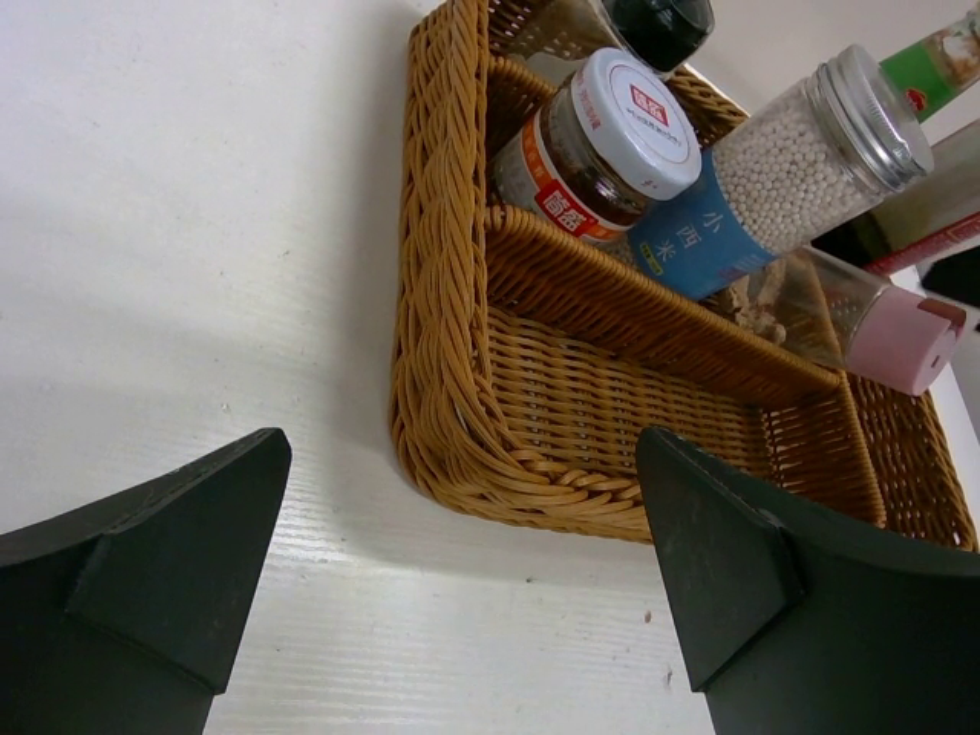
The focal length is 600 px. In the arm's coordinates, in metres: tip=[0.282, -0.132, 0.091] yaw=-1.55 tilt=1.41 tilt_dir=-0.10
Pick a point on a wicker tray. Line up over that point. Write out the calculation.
Wicker tray: pixel (539, 352)
Spot straight below the gripper: (329, 513)
Offset right in the image ~ 0.087 m
Offset up in the image ~ 0.087 m
Image right, in the arm's axes = (cos(yaw), sin(yaw)) = (cos(-1.55), sin(-1.55)) = (0.021, -1.000)
Image up, in the arm's axes = (-sin(yaw), cos(yaw)) = (1.000, 0.021)
Move = offset right * image right + offset up * image up = 0.087 * (0.021, -1.000) + 0.087 * (1.000, 0.021) = (0.089, -0.085) m
Goal = tip + move = (0.282, -0.132) + (0.089, -0.085) = (0.371, -0.217) m
Length of the move = sqrt(0.089**2 + (-0.085)**2) = 0.123 m
Already lined up (within 0.02 m)? 0.123 >= 0.02, so no
